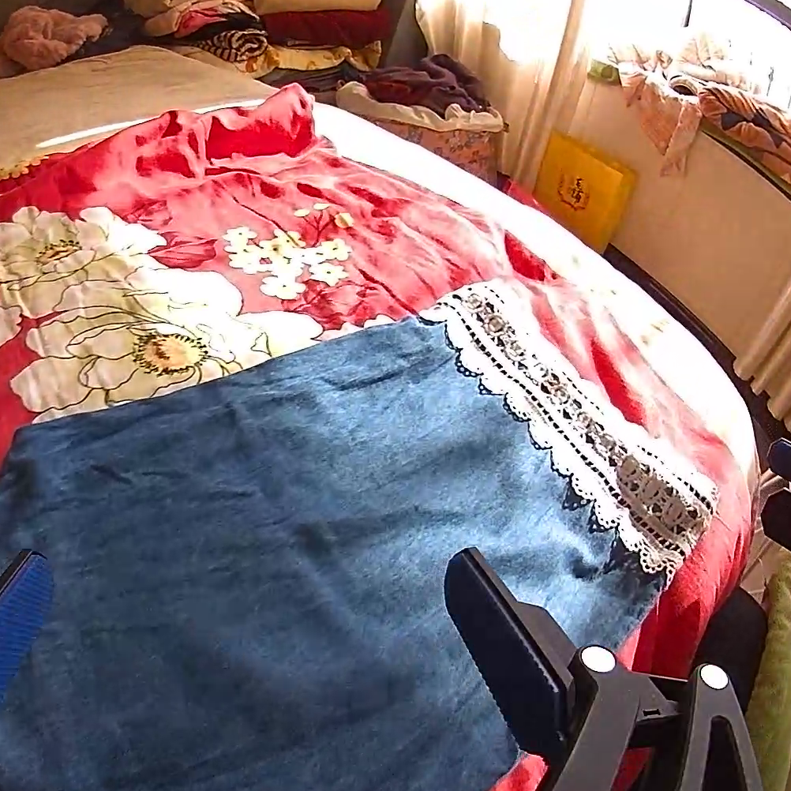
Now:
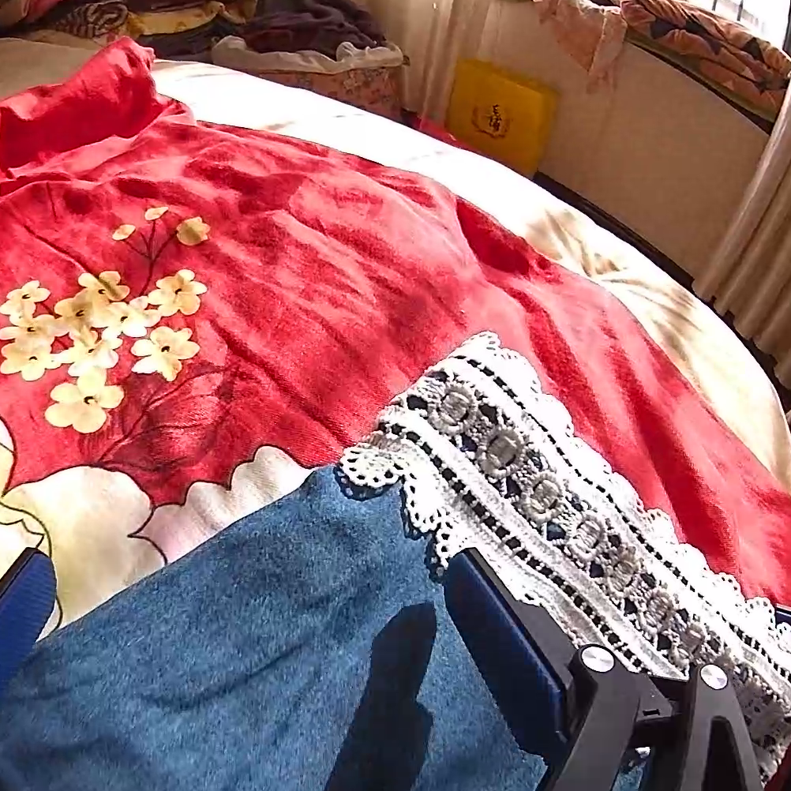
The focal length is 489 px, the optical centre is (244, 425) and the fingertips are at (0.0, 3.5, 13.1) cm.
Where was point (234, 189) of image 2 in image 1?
[369, 202]
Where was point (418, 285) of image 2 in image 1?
[468, 265]
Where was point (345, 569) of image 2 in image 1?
[418, 345]
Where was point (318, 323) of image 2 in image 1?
[412, 272]
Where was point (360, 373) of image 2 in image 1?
[430, 294]
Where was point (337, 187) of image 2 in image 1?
[431, 210]
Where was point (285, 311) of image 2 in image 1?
[395, 265]
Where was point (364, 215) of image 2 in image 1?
[444, 227]
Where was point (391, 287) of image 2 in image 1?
[453, 263]
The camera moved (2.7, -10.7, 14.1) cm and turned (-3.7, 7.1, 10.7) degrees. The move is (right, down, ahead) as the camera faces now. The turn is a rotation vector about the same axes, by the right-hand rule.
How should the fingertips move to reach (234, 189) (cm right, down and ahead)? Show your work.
Match in image 1: (369, 202)
Lens distortion: too large to triangulate
Estimated depth ≈ 24.3 cm
Right of the camera ≈ -0.5 cm
Down from the camera ≈ -12.7 cm
From the fingertips = (right, down, depth) - fingertips = (-0.5, -12.7, 24.3) - (0.0, 3.5, 13.1) = (-0.5, -16.2, 11.2) cm
Between the fingers? no
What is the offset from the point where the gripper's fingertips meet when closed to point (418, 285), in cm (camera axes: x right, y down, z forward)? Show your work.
Match in image 1: (468, 265)
Lens distortion: too large to triangulate
Estimated depth ≈ 18.9 cm
Right of the camera ≈ 7.3 cm
Down from the camera ≈ -5.8 cm
From the fingertips = (right, down, depth) - fingertips = (7.3, -5.8, 18.9) - (0.0, 3.5, 13.1) = (7.3, -9.3, 5.8) cm
Between the fingers? no
